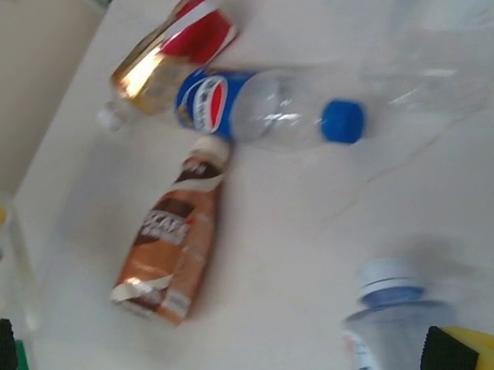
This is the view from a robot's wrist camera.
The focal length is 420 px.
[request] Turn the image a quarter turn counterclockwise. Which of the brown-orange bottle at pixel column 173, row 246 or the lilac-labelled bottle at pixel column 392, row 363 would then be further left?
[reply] The brown-orange bottle.
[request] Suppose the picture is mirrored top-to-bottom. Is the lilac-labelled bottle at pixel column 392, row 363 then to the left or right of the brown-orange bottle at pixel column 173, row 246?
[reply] Right.
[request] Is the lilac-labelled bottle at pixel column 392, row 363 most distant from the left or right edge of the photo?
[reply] Left.
